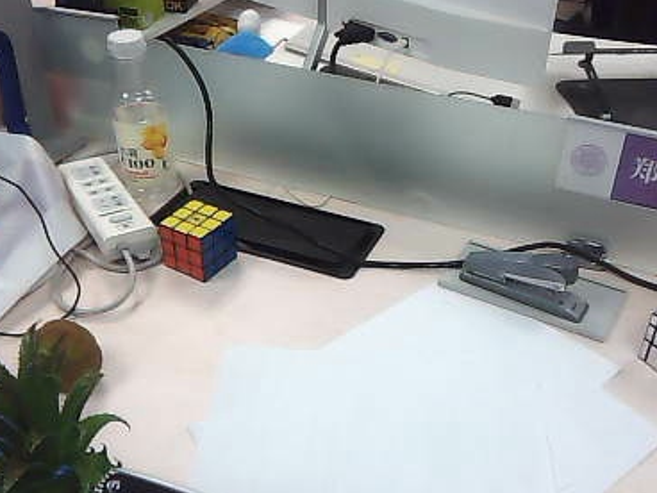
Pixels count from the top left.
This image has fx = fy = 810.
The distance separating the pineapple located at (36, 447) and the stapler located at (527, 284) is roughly 0.54m.
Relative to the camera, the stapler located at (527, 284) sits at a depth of 0.85m.
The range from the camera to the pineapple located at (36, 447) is 0.46m.
